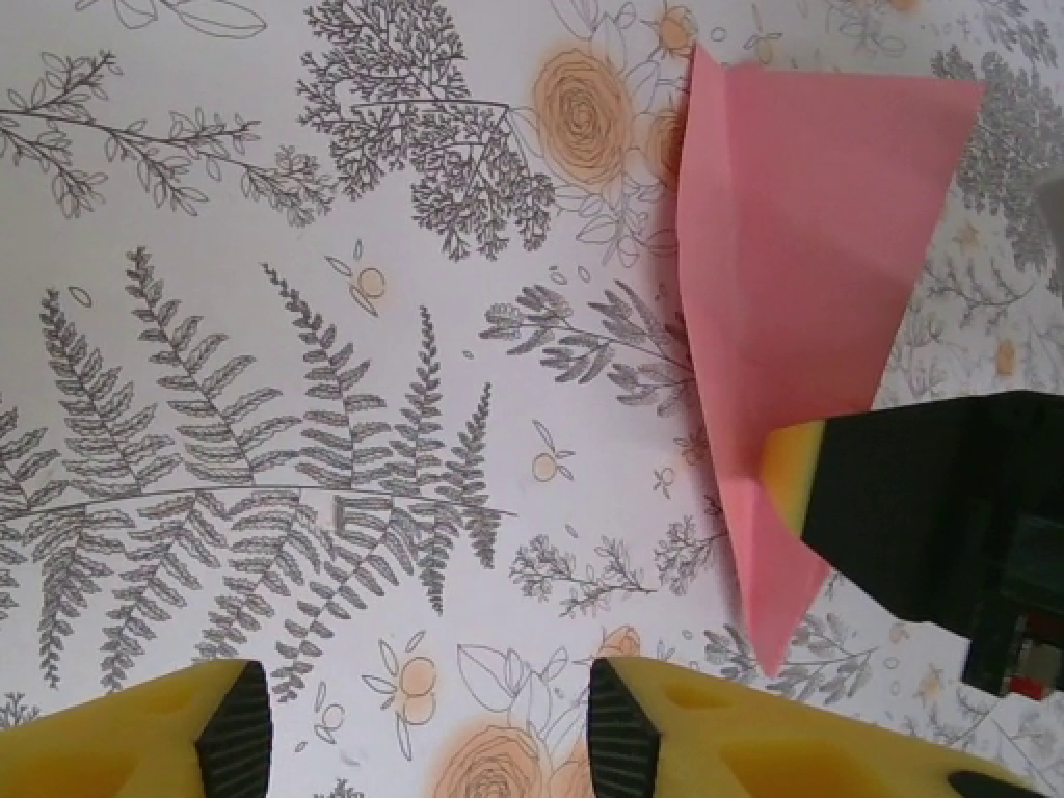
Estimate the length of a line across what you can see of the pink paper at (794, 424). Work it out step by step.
Real size: about 19.9 cm
Edge pixels: (764, 667), (838, 75)
Size in pixels = sqrt((838 - 764)^2 + (667 - 75)^2) = 597 px
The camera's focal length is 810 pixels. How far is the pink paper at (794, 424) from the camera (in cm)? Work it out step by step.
Distance = focal length * real size / size in pixels = 810 * 19.9 / 597 = 27.0 cm
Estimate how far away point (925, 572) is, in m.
0.205
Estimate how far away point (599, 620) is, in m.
0.241
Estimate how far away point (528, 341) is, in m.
0.227
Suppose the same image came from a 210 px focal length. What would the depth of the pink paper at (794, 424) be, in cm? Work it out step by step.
Distance = focal length * real size / size in pixels = 210 * 19.9 / 597 = 7.0 cm
